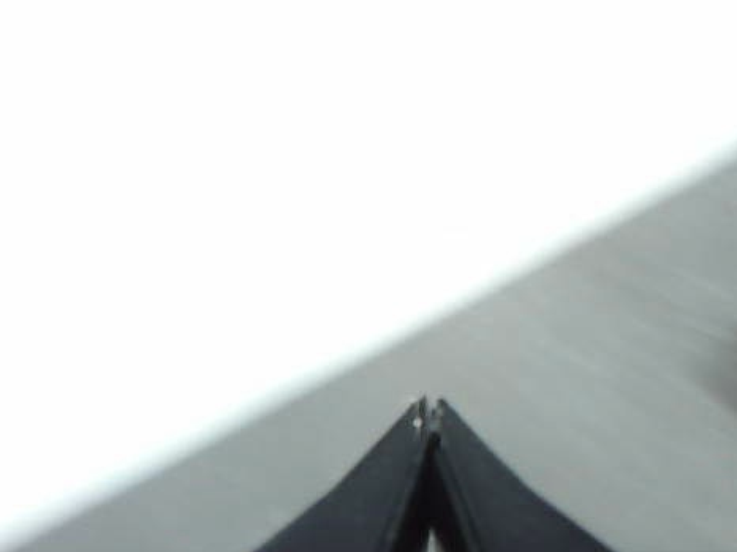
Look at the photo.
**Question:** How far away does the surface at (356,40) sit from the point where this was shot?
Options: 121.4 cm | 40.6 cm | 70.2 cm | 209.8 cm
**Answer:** 70.2 cm

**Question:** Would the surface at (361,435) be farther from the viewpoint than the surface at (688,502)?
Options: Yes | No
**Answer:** Yes

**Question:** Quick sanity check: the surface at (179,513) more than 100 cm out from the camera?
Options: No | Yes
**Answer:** No

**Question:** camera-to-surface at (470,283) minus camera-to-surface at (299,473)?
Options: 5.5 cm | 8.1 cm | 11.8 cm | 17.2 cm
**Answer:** 17.2 cm

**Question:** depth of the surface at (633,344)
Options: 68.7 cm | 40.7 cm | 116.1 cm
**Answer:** 68.7 cm

